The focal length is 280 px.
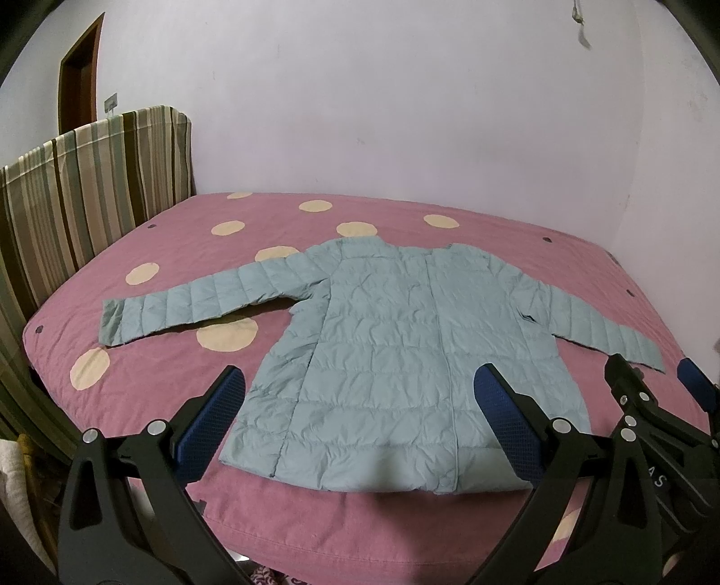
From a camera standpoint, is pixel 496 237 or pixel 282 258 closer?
pixel 282 258

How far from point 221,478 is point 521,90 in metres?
1.234

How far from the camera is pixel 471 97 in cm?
71.0

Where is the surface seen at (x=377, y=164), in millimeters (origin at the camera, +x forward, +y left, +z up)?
(915, -62, 461)

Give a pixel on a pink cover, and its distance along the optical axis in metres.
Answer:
(450, 522), 0.204 metres

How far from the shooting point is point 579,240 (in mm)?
827

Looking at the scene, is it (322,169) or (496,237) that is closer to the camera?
(496,237)

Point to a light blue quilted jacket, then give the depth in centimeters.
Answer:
[396, 342], 40.3 centimeters

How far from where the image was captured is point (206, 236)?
28.63 inches

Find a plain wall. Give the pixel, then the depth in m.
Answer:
[360,113], 0.823 m

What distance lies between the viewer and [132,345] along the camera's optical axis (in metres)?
0.366

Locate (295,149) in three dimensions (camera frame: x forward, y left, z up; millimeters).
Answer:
(940, 251, 556)

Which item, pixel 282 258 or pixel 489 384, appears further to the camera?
pixel 282 258

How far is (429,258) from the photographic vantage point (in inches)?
24.45

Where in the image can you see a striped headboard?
[81,189]

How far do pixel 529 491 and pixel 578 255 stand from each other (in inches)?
33.24

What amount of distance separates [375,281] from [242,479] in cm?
40.9

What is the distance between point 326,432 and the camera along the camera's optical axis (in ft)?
0.929

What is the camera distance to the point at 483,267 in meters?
0.603

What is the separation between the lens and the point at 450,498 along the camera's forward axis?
22.7 centimetres

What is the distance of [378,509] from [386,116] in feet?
3.377

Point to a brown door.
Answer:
(79, 86)
